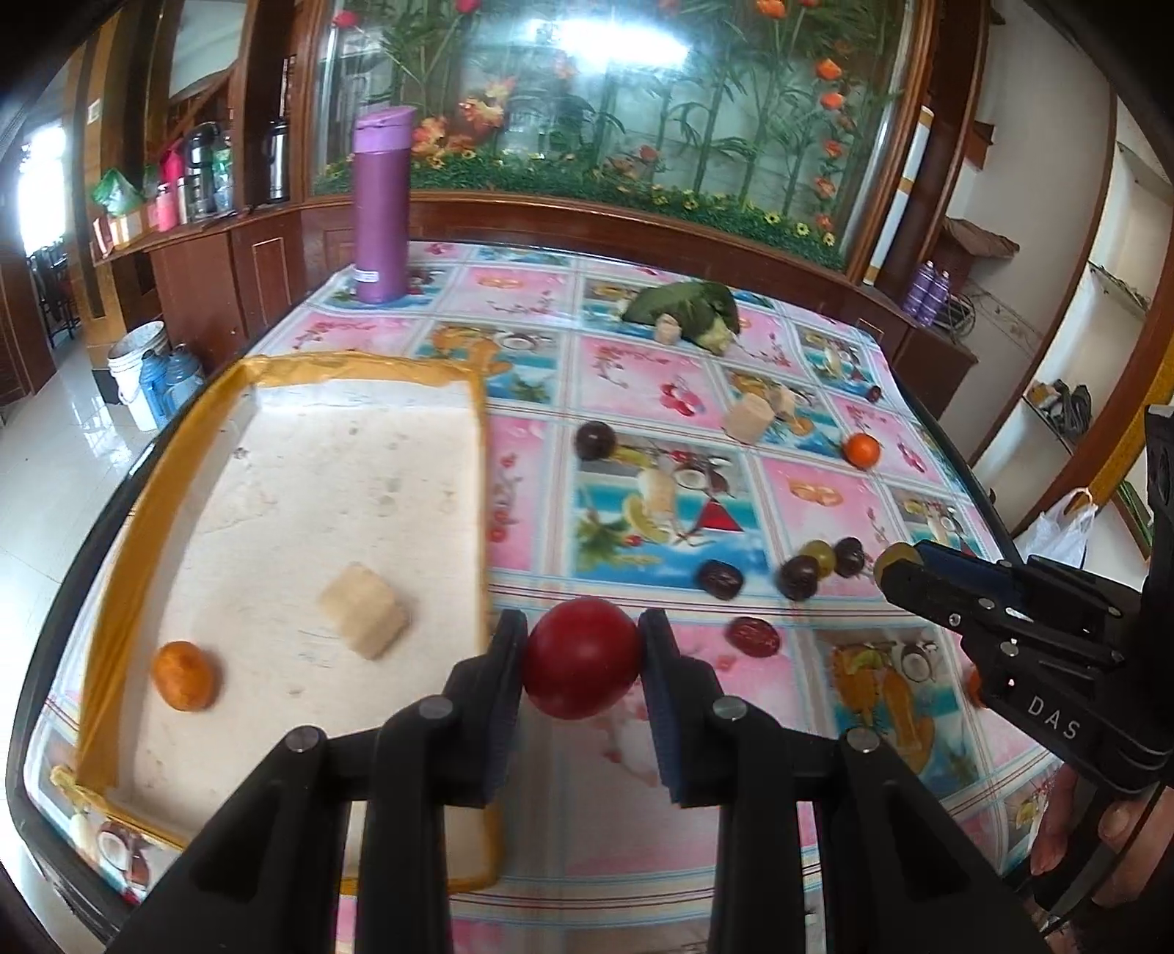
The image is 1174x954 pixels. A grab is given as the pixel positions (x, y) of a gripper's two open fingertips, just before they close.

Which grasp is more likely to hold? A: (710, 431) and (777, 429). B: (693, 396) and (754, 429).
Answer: A

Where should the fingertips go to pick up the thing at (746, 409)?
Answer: [[712, 412], [774, 445]]

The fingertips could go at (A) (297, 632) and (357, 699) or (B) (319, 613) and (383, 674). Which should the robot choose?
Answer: B

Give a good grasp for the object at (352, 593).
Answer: [[318, 657], [420, 596]]

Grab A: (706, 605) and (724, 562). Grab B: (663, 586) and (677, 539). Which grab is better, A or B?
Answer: A

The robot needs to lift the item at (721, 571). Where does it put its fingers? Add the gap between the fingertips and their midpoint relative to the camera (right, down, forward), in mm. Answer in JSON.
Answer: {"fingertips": [[679, 561], [754, 604]], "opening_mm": 49, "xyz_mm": [76, 43, 239]}

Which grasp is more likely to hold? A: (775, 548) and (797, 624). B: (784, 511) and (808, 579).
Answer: A

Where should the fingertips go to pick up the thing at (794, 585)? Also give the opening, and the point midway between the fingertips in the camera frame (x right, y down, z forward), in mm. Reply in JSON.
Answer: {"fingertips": [[783, 547], [809, 625]], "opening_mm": 56, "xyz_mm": [129, 47, 245]}

